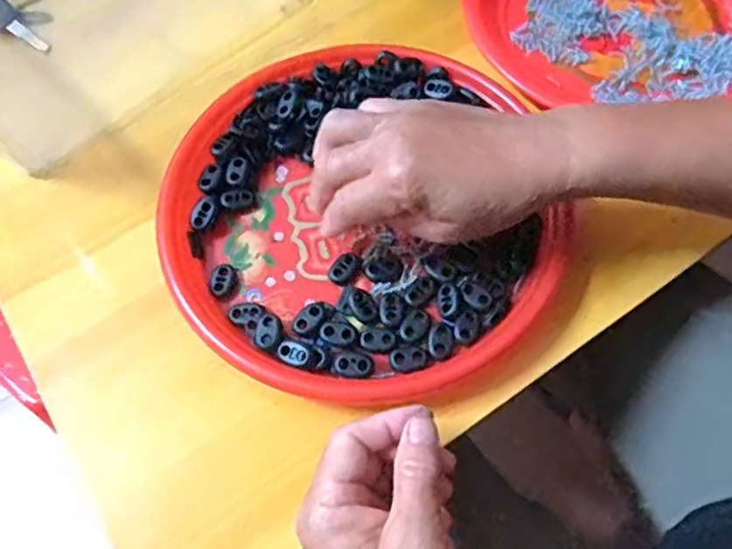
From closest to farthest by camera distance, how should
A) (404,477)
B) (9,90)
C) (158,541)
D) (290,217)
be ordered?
(404,477) → (158,541) → (290,217) → (9,90)

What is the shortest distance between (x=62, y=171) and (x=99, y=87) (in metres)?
0.074

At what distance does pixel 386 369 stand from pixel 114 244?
0.634 feet

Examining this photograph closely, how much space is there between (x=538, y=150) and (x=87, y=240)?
0.923 feet

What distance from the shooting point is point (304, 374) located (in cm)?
33.1

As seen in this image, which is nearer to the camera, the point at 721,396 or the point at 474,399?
the point at 474,399

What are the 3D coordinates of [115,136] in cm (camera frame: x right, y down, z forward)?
(-17.3, -9.5, 43.5)

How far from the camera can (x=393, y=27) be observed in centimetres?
49.1

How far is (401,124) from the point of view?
0.316 metres

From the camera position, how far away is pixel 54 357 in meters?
0.368

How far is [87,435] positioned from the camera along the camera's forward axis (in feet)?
1.141

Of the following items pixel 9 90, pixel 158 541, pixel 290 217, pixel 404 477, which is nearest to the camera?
pixel 404 477

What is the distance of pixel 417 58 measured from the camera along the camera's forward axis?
42.2 cm

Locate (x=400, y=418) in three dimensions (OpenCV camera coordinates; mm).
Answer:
(16, 67, 293)

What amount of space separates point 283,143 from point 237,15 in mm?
148

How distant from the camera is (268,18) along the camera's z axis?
487 mm

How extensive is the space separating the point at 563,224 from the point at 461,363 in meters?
0.102

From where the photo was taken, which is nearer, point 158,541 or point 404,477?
point 404,477

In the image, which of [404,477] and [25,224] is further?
[25,224]

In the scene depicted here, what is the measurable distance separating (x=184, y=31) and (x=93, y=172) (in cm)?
14.0

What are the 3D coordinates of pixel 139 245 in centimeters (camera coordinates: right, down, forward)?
(-14.4, -1.9, 40.0)

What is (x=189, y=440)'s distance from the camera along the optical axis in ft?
1.167

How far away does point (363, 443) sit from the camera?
0.288 m
